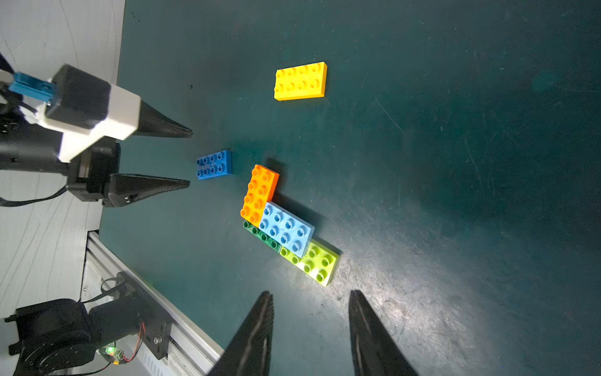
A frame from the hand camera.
Suppose you drive the end effector forward by 0.09m. Would you still come up short of the lego at (299, 81)?
Yep
If I wanted my jaws lined up with the lego at (299, 81), how far would I slide sideways?
Left: 0.005m
Robot, how far up or down in your own frame do you need to shift to line up with the lego at (299, 81)?
Up: 0.080m
